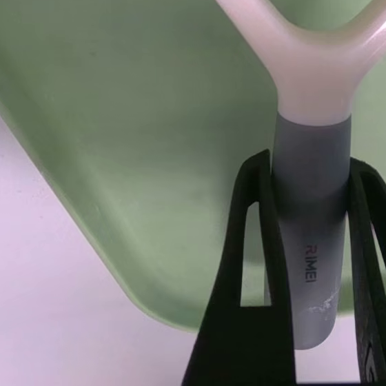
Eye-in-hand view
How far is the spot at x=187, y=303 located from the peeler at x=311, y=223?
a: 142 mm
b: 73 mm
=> b
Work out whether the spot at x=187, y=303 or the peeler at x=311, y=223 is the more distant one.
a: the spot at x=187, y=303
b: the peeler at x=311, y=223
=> a
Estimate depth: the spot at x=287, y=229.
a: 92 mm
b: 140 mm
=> b
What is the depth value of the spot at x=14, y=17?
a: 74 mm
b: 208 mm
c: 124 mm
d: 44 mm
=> c
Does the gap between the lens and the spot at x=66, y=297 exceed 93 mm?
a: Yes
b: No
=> a
